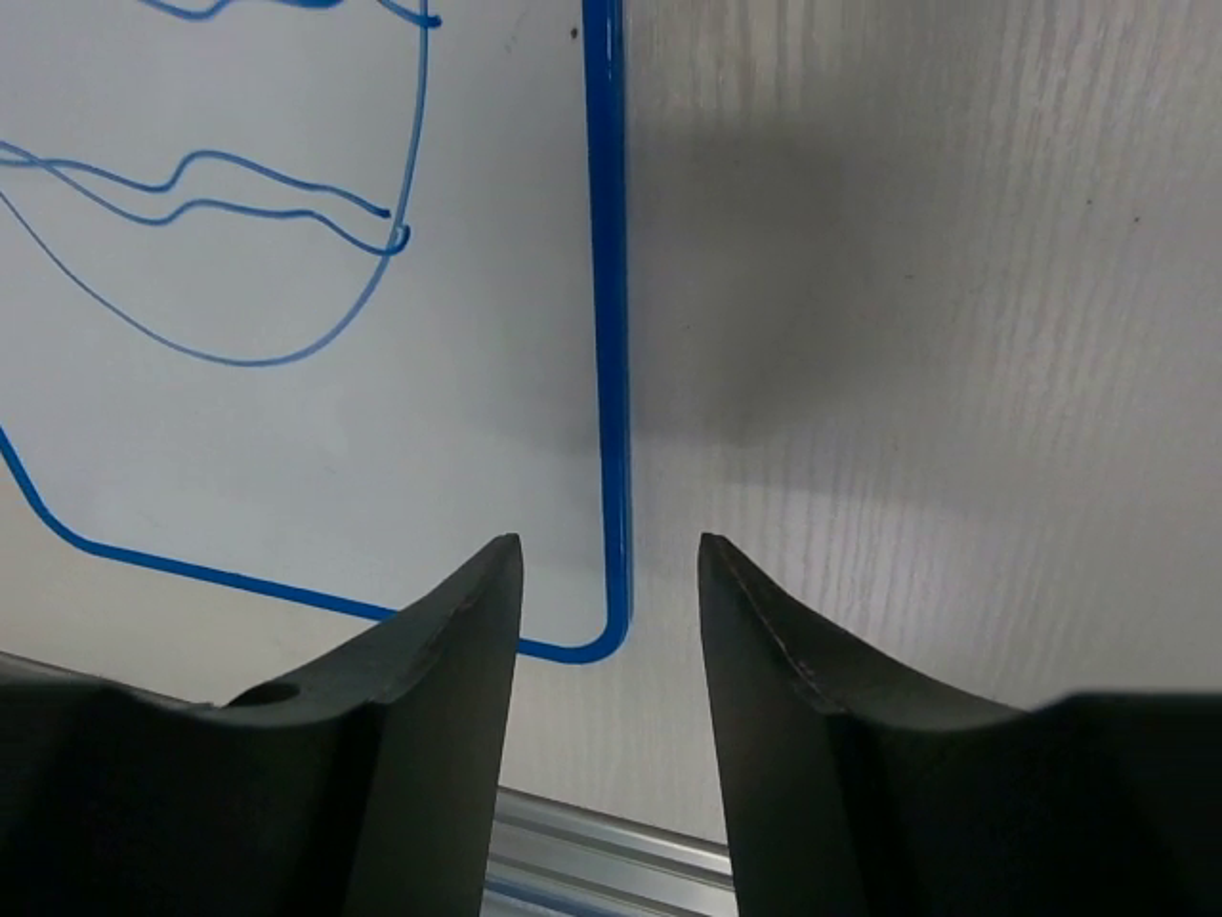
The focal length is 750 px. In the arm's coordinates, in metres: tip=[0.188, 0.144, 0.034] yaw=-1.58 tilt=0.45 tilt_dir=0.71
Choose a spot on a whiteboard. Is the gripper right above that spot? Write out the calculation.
Whiteboard: at (312, 234)
Going straight down, the gripper lands at: (644, 485)
Error right in the image ≈ -0.075 m
Error up in the image ≈ 0.052 m
Image right, in the arm's axes = (cos(yaw), sin(yaw)) = (cos(-1.58), sin(-1.58)) = (-0.009, -1.000)
Image up, in the arm's axes = (-sin(yaw), cos(yaw)) = (1.000, -0.009)
Move = error right · image right + error up · image up = -0.075 · (-0.009, -1.000) + 0.052 · (1.000, -0.009) = (0.053, 0.075) m
Goal = tip + move = (0.188, 0.144) + (0.053, 0.075) = (0.241, 0.219) m
Length of the move = √(0.053² + 0.075²) = 0.092 m
Lined up (within 0.02 m)? 0.092 ≥ 0.02, so no
